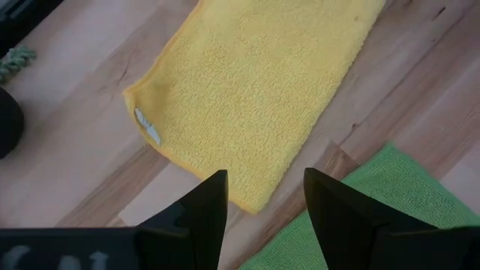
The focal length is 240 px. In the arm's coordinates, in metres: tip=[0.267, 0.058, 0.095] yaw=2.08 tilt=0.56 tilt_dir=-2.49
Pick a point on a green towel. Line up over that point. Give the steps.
Green towel: at (392, 179)
Going straight down, the gripper lands at: (265, 184)
Error right in the picture ~ 0.104 m
Error up in the picture ~ 0.002 m
Picture right, in the arm's axes = (cos(yaw), sin(yaw)) = (cos(2.08), sin(2.08)) = (-0.487, 0.873)
Picture up, in the arm's axes = (-sin(yaw), cos(yaw)) = (-0.873, -0.487)
Move = error right * picture right + error up * picture up = 0.104 * (-0.487, 0.873) + 0.002 * (-0.873, -0.487) = (-0.052, 0.090) m
New position = tip + move = (0.267, 0.058) + (-0.052, 0.090) = (0.215, 0.148) m
Distance to move = sqrt((-0.052)**2 + 0.090**2) = 0.104 m
Lined up already (within 0.02 m)? 0.104 >= 0.02, so no
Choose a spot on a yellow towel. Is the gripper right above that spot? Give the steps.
Yellow towel: at (230, 97)
Going straight down, the gripper lands at: (265, 184)
Error right in the picture ~ -0.029 m
Error up in the picture ~ 0.079 m
Picture right, in the arm's axes = (cos(yaw), sin(yaw)) = (cos(2.08), sin(2.08)) = (-0.487, 0.873)
Picture up, in the arm's axes = (-sin(yaw), cos(yaw)) = (-0.873, -0.487)
Move = error right * picture right + error up * picture up = -0.029 * (-0.487, 0.873) + 0.079 * (-0.873, -0.487) = (-0.055, -0.064) m
New position = tip + move = (0.267, 0.058) + (-0.055, -0.064) = (0.212, -0.006) m
Distance to move = sqrt((-0.055)**2 + (-0.064)**2) = 0.084 m
Lined up (within 0.02 m)? 0.084 >= 0.02, so no
